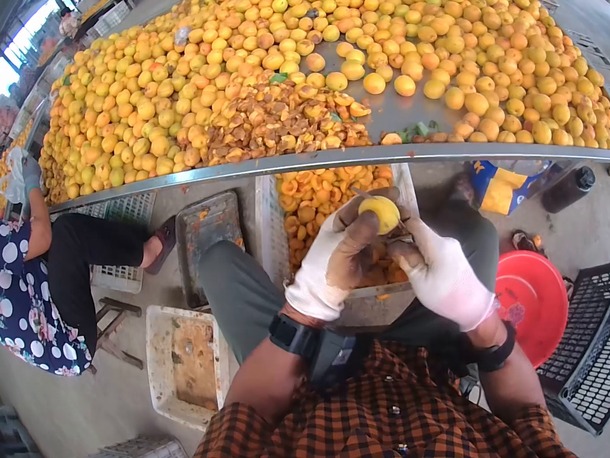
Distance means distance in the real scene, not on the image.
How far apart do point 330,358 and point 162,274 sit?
3.105 ft

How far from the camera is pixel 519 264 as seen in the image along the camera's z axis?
0.697 m

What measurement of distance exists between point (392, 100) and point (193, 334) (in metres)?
0.971

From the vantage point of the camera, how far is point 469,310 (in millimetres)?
219

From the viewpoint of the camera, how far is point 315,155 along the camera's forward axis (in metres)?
0.434

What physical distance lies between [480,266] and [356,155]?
0.894 feet

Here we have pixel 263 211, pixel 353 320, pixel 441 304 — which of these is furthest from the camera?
pixel 353 320

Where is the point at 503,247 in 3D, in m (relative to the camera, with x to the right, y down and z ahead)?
(0.675, 0.073, 0.751)

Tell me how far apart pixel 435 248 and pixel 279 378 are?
22.3 centimetres

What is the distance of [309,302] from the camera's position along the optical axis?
279 millimetres

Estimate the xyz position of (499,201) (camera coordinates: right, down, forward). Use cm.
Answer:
(63.5, -8.7, 72.8)

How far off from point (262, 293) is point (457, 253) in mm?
334

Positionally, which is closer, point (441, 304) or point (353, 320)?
point (441, 304)

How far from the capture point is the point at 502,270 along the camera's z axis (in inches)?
28.34

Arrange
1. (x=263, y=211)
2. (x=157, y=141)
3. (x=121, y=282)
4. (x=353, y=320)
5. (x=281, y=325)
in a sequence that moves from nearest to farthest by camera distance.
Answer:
(x=281, y=325), (x=157, y=141), (x=263, y=211), (x=353, y=320), (x=121, y=282)

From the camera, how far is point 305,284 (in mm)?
280

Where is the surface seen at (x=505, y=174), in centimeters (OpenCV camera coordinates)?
(56.4, -15.3, 60.9)

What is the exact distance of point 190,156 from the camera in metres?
0.506

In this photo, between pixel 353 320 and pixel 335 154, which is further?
pixel 353 320

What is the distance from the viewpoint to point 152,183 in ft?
1.686

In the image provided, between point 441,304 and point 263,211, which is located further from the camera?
point 263,211

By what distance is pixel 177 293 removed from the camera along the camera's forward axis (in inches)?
37.25

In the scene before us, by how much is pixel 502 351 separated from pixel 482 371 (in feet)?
0.134
